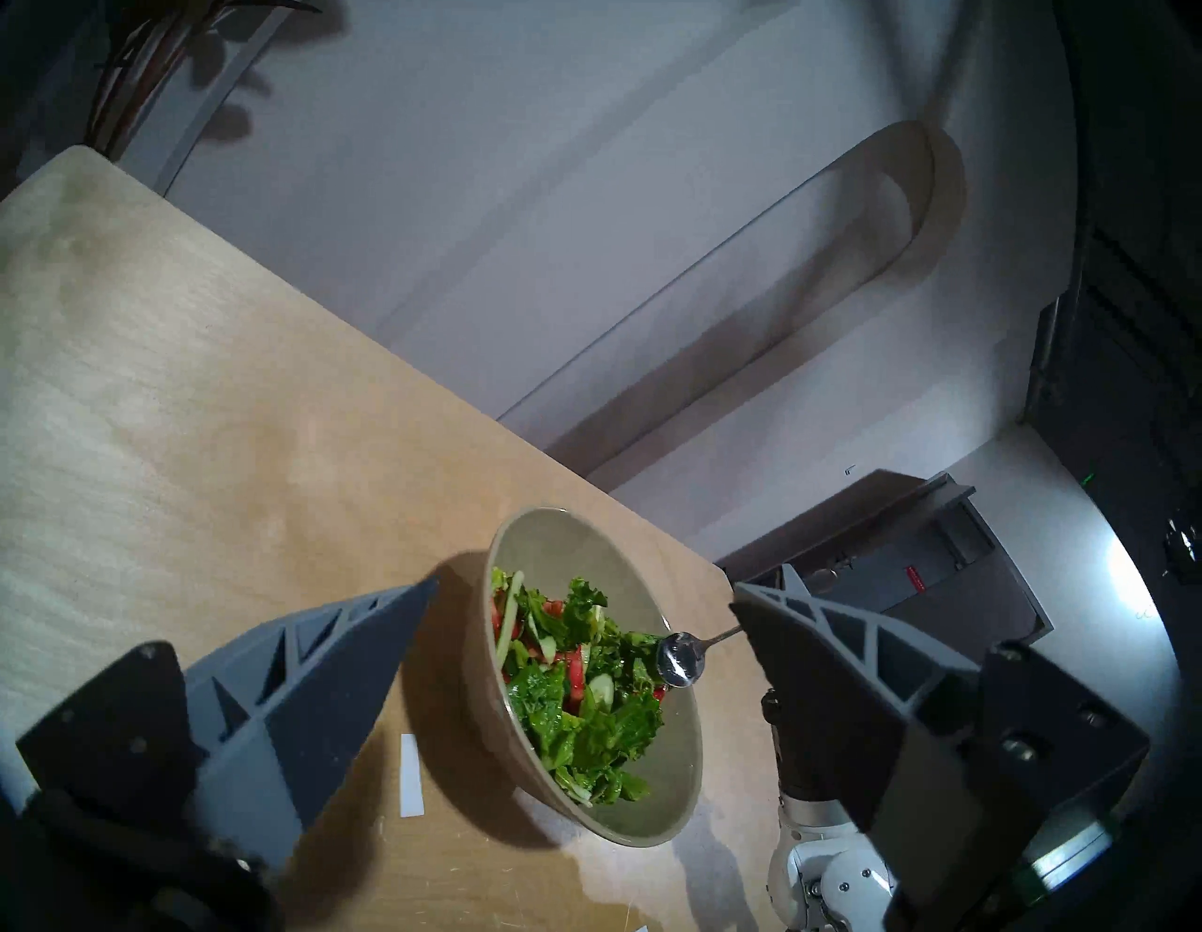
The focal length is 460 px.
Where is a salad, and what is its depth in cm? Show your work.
Position in the image: (586, 687)
Endpoints: (572, 580), (593, 804)
Size in pixels = √((593 − 572)² + (804 − 580)²) = 225 px
Real size ≈ 13.7 cm
Distance = focal length × real size ÷ size in pixels = 460 × 13.7 ÷ 225 = 28.0 cm
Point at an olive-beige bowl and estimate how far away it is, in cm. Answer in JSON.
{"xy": [552, 545], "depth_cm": 35.2}
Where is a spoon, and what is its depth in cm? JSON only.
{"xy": [682, 652], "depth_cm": 34.0}
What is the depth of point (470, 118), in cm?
116.7
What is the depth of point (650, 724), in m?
0.297
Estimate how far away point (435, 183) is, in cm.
127.3
